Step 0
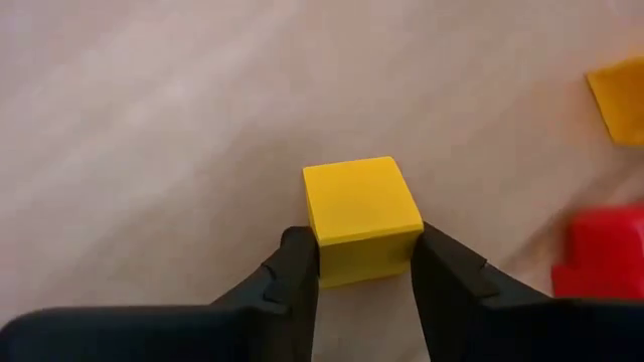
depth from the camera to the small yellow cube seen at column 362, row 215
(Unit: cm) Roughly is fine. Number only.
9

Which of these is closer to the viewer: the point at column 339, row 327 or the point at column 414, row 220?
point at column 414, row 220

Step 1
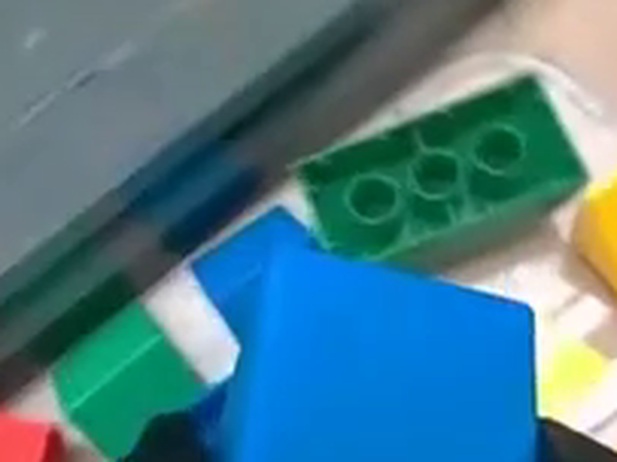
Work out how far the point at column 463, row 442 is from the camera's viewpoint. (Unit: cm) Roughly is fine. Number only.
9

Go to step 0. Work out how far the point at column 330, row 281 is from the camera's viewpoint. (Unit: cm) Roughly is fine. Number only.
10

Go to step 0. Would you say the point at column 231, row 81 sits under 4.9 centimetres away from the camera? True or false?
false

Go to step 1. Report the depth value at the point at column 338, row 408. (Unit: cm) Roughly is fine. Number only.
9

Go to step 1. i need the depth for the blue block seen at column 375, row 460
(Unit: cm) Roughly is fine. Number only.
9

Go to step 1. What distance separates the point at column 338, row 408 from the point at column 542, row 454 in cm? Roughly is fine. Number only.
2

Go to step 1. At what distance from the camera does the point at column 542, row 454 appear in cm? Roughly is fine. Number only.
10

